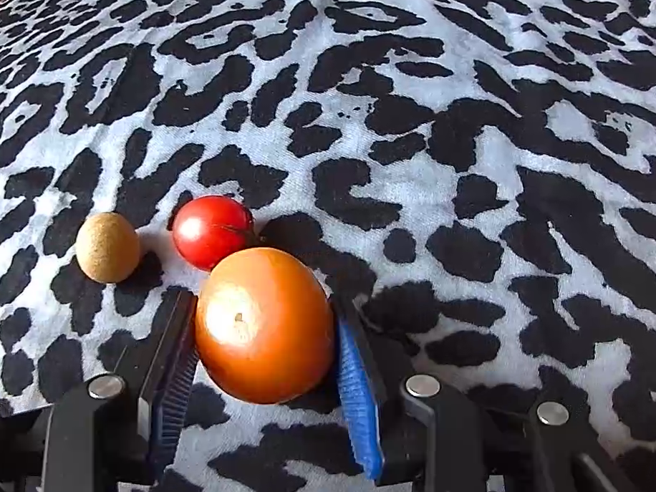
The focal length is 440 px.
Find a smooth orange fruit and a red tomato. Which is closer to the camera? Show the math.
Smooth orange fruit: pixel (266, 343), depth ≈ 9.8 cm
Red tomato: pixel (210, 226), depth ≈ 14.9 cm
Compare the depths: 9.8 < 14.9
Answer: smooth orange fruit
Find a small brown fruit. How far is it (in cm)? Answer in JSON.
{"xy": [107, 239], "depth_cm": 15.6}
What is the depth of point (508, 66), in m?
0.189
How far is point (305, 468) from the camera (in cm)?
11.0
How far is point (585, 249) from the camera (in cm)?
12.6
